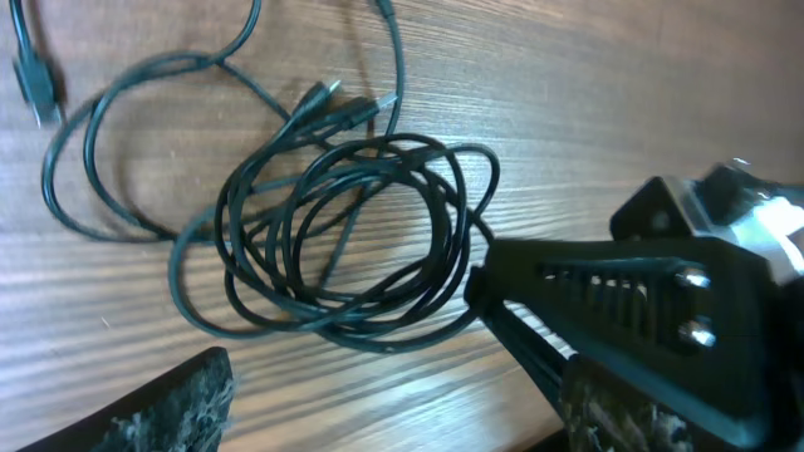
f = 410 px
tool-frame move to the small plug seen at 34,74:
left: 141 millimeters, up: 57 millimeters, forward: 94 millimeters
